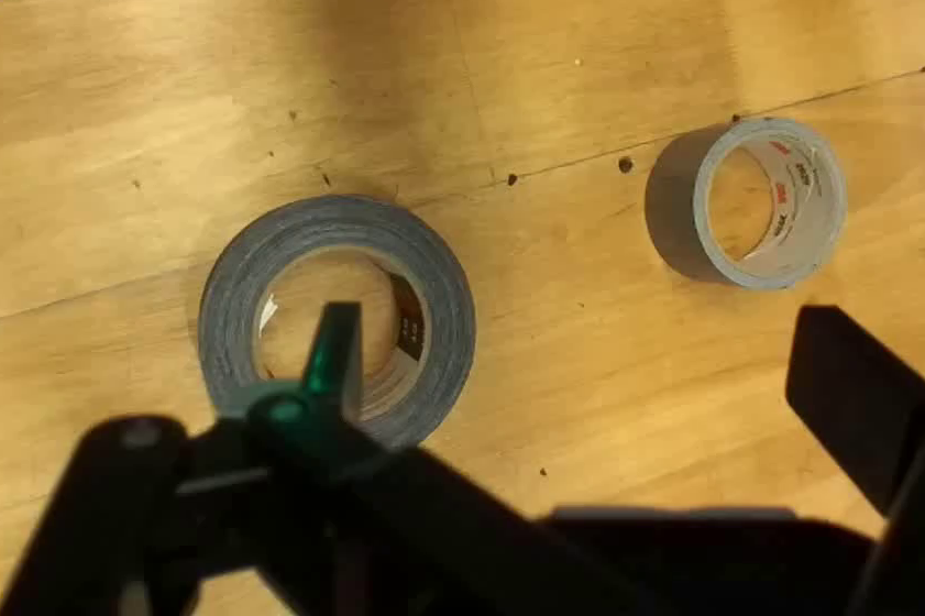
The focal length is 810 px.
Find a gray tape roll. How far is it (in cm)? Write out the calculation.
Position in the image: (790, 150)
Endpoints: (646, 204), (846, 204)
Size in pixels = 846 - 646 = 200 px
True size: about 10.6 cm
Distance from the camera = focal length * true size / size in pixels = 810 * 10.6 / 200 = 42.9 cm
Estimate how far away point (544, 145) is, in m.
0.446
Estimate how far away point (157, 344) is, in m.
0.393
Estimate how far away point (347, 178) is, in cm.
41.7
